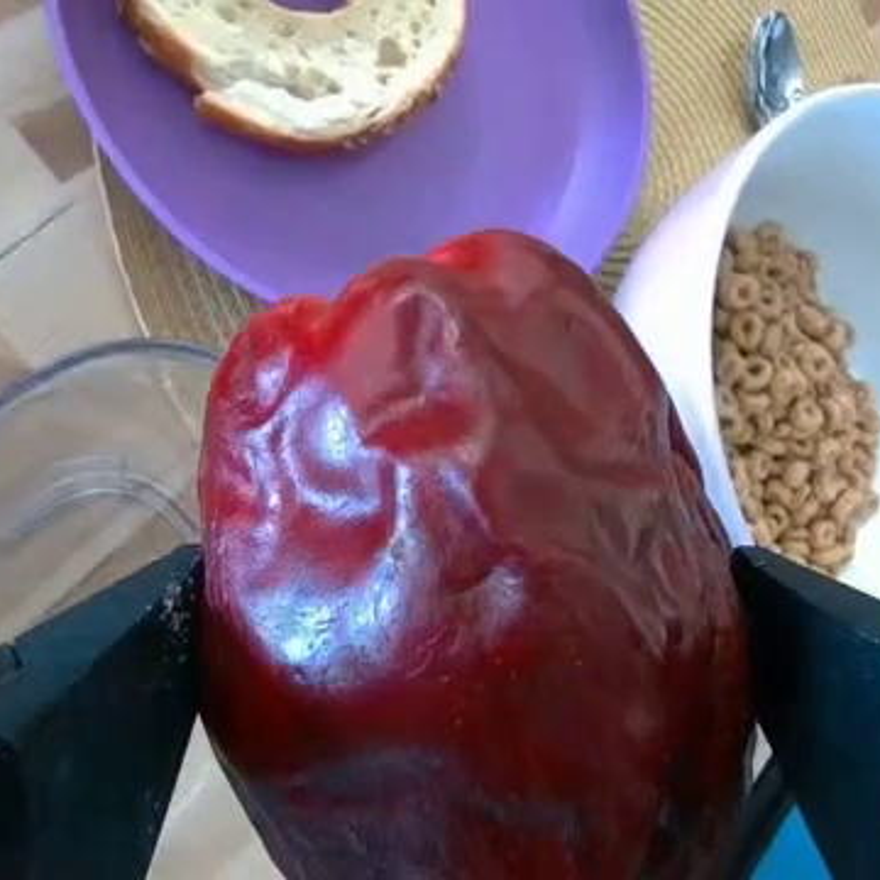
**Question:** hmm, the bagel at pixel (x=311, y=81)... left of my hand or right?
**Answer:** Left

**Question:** How much more forward travel do the fingers need to be level with the bagel at pixel (x=311, y=81)? Answer in centimetres. Round it.
**Answer:** 15 centimetres

**Question:** quick one: wrist camera frame, up or down for the fingers to point at the bagel at pixel (x=311, y=81)
**Answer:** Up

